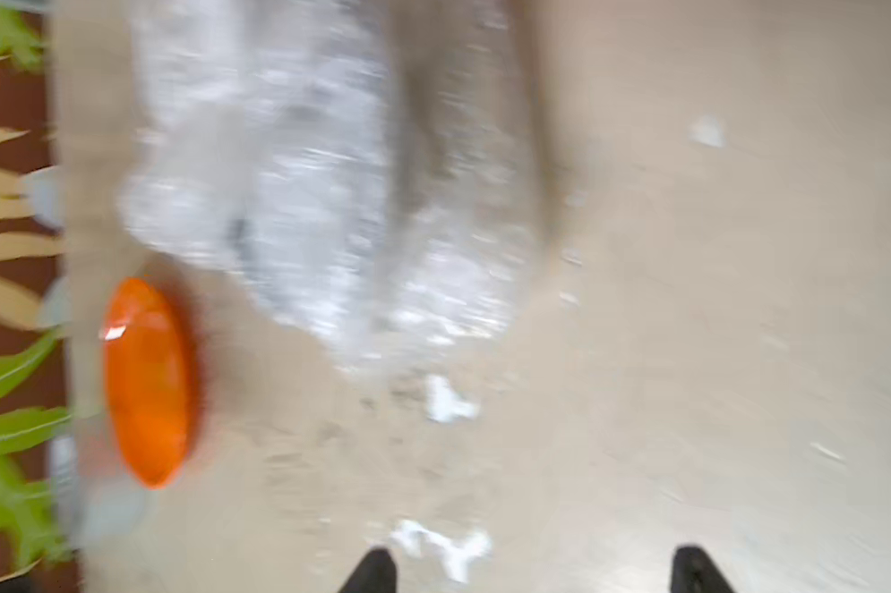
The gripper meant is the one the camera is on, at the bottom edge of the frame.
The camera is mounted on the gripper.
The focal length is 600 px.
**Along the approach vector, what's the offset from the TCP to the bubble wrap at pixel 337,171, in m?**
0.134 meters

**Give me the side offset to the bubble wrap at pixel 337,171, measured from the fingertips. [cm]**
left: 6.7 centimeters

